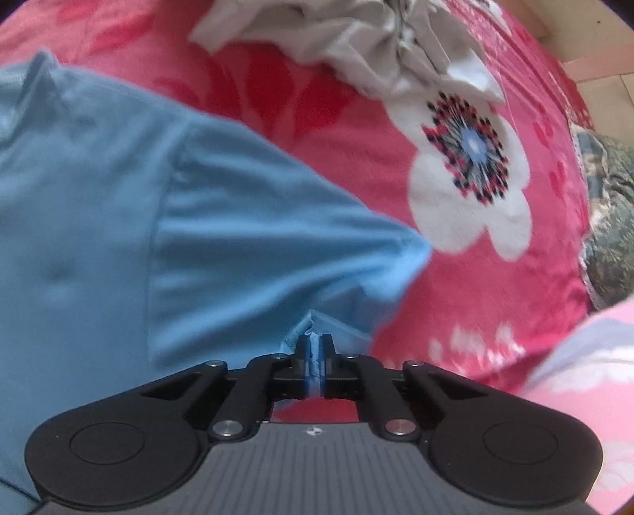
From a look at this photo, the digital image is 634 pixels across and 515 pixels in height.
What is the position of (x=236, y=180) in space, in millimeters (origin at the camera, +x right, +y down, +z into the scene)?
(-42, -49, 147)

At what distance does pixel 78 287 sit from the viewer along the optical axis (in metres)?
0.114

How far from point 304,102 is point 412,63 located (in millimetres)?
120

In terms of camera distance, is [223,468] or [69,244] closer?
[223,468]

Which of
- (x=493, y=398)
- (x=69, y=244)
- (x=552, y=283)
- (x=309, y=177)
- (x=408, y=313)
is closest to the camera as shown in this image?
(x=493, y=398)

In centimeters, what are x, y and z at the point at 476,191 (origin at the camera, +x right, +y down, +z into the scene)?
(14.7, -7.5, 23.8)

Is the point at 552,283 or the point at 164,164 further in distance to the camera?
the point at 552,283

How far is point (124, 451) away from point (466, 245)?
25.6 centimetres

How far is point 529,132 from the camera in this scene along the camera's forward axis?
0.309m

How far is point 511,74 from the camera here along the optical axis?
30.9 centimetres

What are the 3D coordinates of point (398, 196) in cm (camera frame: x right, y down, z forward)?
(5.9, -5.5, 20.1)

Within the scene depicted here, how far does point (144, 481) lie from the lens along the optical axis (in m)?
0.036

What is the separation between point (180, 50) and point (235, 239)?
14.1cm

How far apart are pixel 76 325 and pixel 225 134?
12.8 centimetres

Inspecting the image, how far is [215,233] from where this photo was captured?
14.1 cm

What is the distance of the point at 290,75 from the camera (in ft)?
0.560

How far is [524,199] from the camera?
0.911 feet

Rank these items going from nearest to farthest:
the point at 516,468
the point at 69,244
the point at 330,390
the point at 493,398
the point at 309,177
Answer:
the point at 516,468 < the point at 493,398 < the point at 330,390 < the point at 69,244 < the point at 309,177

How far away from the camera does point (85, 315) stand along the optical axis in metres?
0.115

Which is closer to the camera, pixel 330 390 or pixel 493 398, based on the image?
pixel 493 398

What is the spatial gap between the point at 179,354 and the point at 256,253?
0.064 meters

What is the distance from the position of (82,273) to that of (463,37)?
1.342 ft

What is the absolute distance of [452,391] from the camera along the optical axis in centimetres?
7.4
